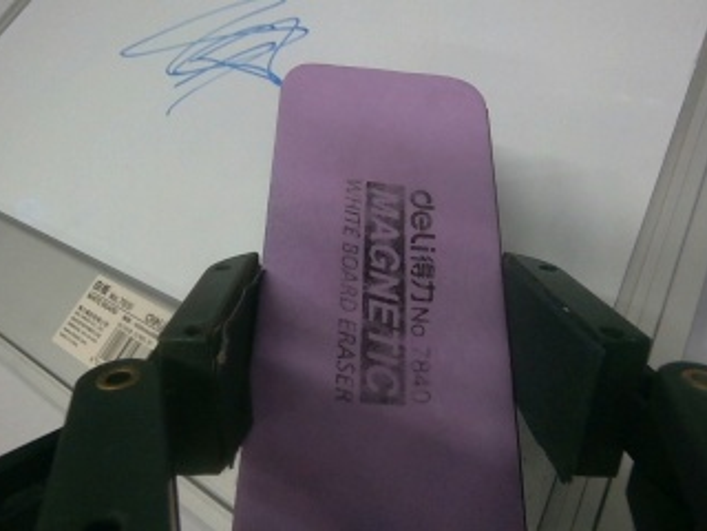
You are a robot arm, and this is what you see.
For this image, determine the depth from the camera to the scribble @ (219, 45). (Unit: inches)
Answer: Somewhere near 9.6 inches.
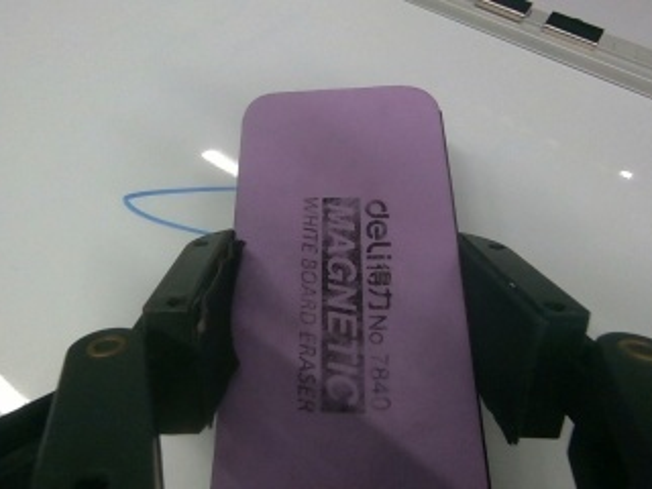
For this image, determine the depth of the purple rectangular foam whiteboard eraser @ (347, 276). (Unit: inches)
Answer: Somewhere near 3.5 inches.
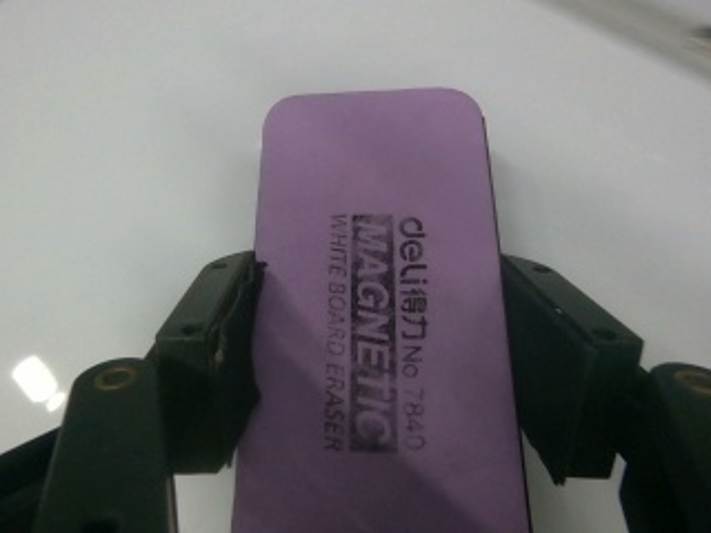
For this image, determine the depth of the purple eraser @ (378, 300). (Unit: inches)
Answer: Somewhere near 3.4 inches.
